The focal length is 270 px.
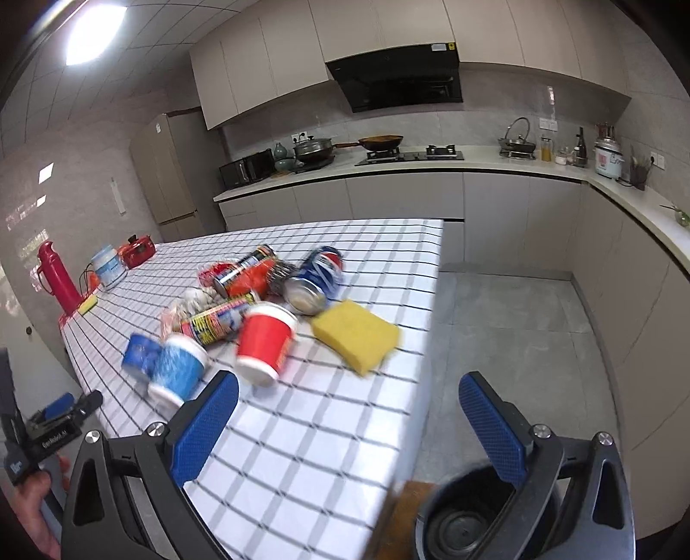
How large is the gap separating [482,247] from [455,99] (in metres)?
1.095

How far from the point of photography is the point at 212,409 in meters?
0.089

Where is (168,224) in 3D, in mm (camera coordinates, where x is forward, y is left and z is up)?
(2253, 1876, 764)

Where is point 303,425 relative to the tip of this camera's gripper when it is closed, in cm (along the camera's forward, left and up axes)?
(10.5, 4.4, -8.9)

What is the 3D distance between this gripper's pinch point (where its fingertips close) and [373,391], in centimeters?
14.0

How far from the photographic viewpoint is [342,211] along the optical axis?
1787 mm

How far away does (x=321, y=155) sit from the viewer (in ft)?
5.984

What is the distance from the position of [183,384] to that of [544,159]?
2128mm

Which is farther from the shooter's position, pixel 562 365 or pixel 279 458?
pixel 562 365

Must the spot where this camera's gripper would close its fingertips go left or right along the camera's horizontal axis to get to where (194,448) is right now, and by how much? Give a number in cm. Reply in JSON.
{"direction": "left", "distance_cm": 5.5}

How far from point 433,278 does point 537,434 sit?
1.113ft

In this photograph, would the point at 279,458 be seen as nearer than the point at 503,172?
Yes

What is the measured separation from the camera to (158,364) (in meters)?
0.260

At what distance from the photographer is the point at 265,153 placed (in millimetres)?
2042

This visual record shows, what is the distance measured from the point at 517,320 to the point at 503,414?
5.089 ft

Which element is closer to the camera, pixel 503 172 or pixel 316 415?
pixel 316 415

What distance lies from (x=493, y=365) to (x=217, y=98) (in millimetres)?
2808

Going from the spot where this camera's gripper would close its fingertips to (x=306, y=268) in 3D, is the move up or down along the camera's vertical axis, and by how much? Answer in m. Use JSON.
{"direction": "up", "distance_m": 0.076}

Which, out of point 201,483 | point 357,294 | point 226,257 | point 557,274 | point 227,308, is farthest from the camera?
point 557,274

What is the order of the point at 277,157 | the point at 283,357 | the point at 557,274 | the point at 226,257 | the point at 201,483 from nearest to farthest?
the point at 201,483
the point at 283,357
the point at 226,257
the point at 557,274
the point at 277,157

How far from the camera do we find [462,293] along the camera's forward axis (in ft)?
5.262

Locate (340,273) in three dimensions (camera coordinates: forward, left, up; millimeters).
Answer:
(393, 10, 36)

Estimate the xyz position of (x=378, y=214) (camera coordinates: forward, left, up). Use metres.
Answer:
(1.708, -0.207, 0.555)

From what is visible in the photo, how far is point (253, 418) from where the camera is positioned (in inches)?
9.75

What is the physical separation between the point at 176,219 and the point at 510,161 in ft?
9.368

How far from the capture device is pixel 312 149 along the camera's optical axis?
1.782m

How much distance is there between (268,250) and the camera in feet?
1.580
